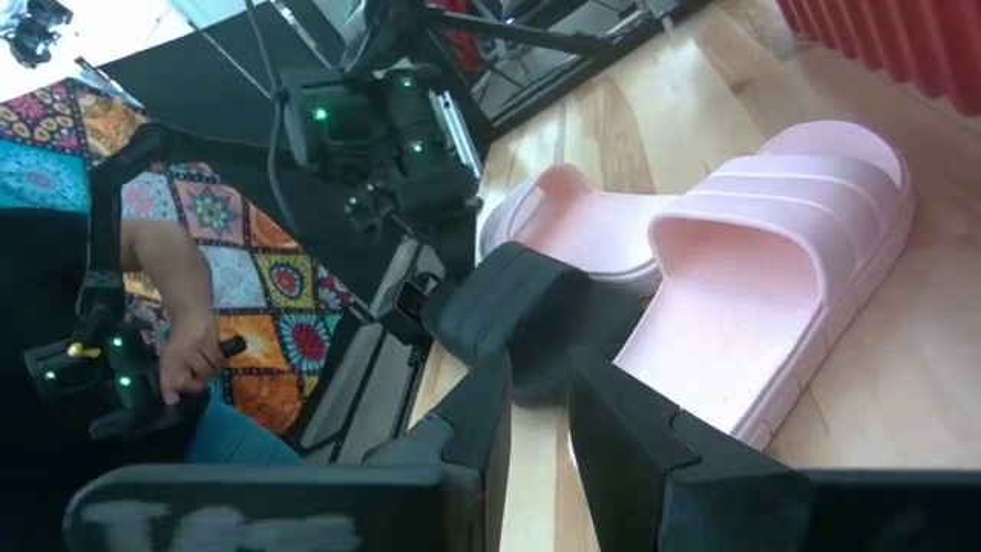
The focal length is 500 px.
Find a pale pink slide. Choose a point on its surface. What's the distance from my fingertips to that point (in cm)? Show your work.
Where the fingertips would meet: pixel (540, 363), depth ≈ 10.9 cm
Pale pink slide: pixel (808, 232), depth ≈ 21.5 cm
Ahead = object depth − fingertip depth = 21.5 − 10.9 = 10.6 cm
Right of the fingertips ≈ 12.7 cm
Down from the fingertips ≈ -3.9 cm
Total distance = √(ahead² + right² + down²) = √(10.6² + 12.7² + (-3.9)²) = 17.0 cm
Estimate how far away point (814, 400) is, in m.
0.221
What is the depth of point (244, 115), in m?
2.829
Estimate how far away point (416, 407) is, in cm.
41.0
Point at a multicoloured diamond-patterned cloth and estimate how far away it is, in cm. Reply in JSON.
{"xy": [66, 123], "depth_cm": 208.5}
